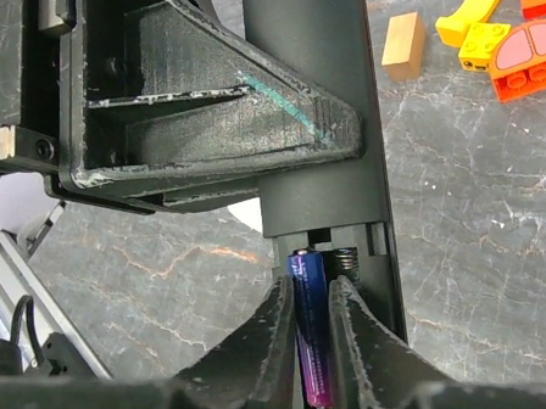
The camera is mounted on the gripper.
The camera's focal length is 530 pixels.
Please compute the straight-line distance between the surface at (x=279, y=121) and the surface at (x=383, y=387).

93 mm

For this image, determine the depth of the surface at (x=255, y=245).

465 mm

Which is nearer in depth, the surface at (x=311, y=43) or the surface at (x=474, y=286)?

The surface at (x=311, y=43)

Which one is more distant from the lens: the surface at (x=279, y=121) or the surface at (x=121, y=197)?

The surface at (x=121, y=197)

In this photo, does the surface at (x=383, y=387) lie less than 100 mm from the point the shot was taken from?

Yes

What's the distance to the surface at (x=304, y=319) from the camera position?

146 mm

